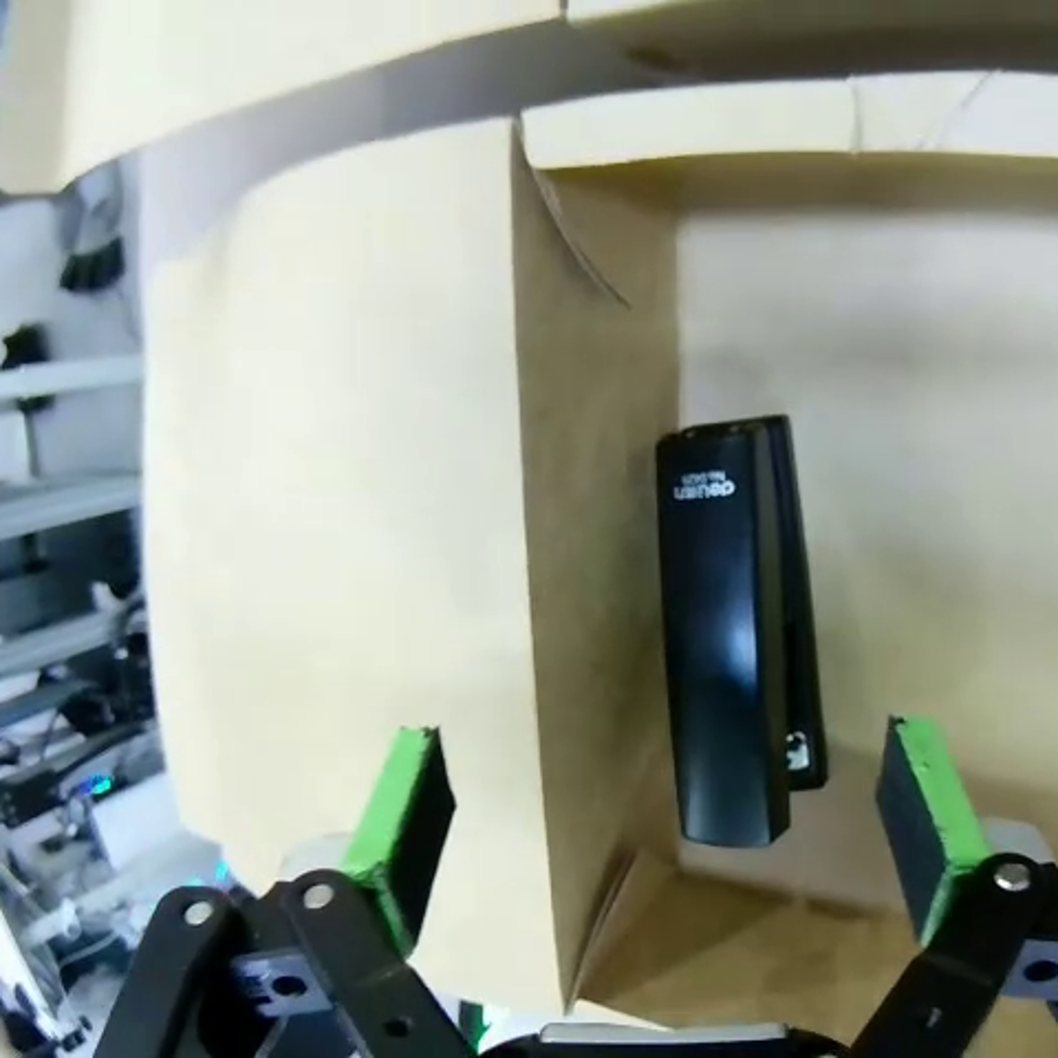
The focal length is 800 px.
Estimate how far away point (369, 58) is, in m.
0.157
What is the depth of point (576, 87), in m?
0.230
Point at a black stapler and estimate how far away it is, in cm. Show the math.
Location: (737, 594)
Edge pixels: (717, 424), (759, 845)
Size in pixels = √((759 - 717)² + (845 - 424)²) = 423 px
Actual size ≈ 11.5 cm
Depth = focal length × actual size / size in pixels = 800 × 11.5 / 423 = 21.7 cm
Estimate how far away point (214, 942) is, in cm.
8.5
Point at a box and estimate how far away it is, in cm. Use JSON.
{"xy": [1021, 296], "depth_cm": 19.2}
